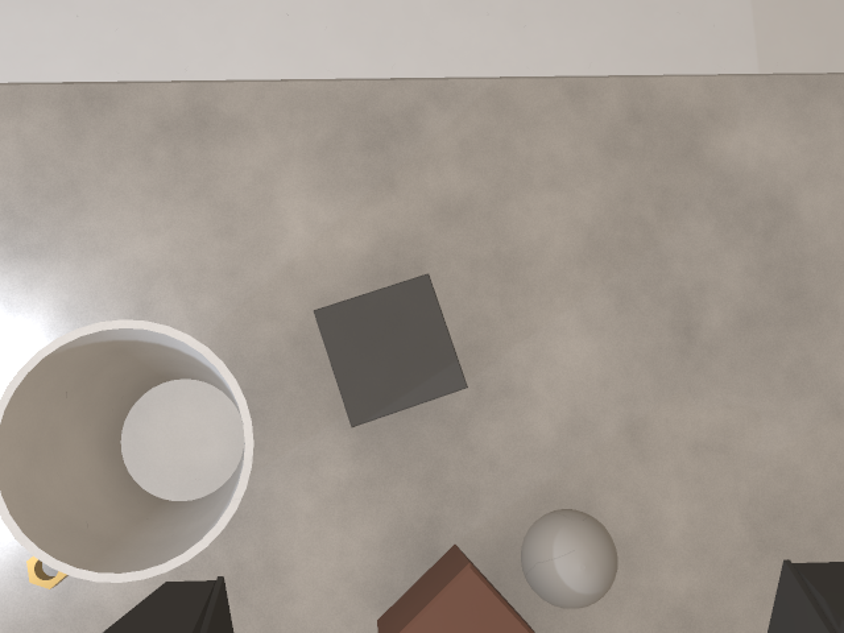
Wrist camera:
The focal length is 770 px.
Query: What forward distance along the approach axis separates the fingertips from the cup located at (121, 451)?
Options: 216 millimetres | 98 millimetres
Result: 216 millimetres
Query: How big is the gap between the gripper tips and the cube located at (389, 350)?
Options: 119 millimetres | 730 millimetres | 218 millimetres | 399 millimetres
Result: 218 millimetres
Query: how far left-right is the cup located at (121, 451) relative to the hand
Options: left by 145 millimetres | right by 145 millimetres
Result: left by 145 millimetres
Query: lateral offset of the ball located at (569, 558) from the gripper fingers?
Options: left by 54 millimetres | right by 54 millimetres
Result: right by 54 millimetres
